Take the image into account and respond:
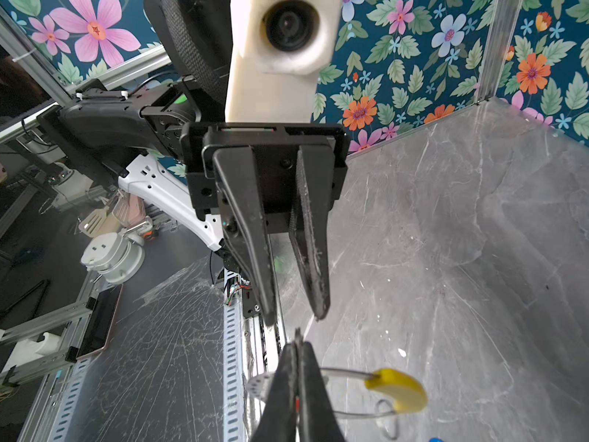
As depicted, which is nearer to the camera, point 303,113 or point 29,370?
point 303,113

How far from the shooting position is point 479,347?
0.38 meters

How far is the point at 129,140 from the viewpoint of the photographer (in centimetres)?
28.2

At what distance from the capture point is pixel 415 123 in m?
0.78

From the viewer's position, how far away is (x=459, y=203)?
0.53 metres

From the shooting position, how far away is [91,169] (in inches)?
14.48

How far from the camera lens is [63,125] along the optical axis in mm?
320

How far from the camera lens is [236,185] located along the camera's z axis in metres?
0.12

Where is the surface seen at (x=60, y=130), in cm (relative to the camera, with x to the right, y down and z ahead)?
(-30.4, -11.0, 32.1)

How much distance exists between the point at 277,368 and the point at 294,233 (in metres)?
0.07

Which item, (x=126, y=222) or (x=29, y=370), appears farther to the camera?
(x=126, y=222)

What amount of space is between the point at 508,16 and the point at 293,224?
842 millimetres

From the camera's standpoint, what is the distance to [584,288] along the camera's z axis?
38.4cm

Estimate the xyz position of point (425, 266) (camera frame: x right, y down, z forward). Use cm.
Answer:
(25.2, 8.2, 47.9)

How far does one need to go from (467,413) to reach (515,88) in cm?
75.2

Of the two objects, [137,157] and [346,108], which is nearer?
[137,157]

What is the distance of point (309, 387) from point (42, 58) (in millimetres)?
745
